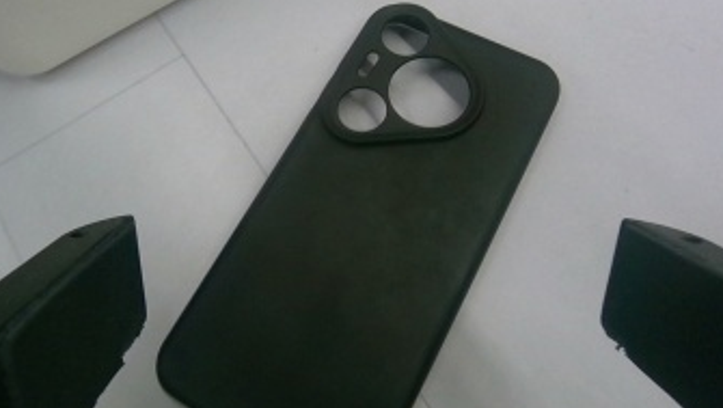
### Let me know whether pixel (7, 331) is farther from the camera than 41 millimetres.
yes

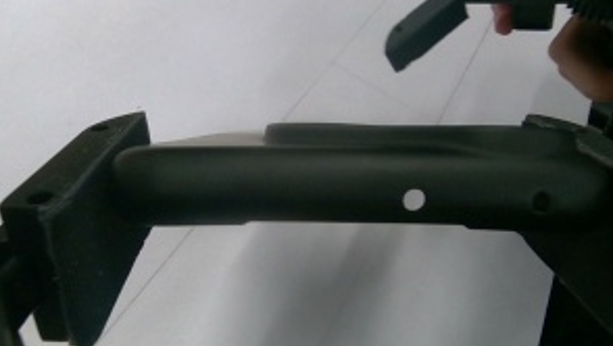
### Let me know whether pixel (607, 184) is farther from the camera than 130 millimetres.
no

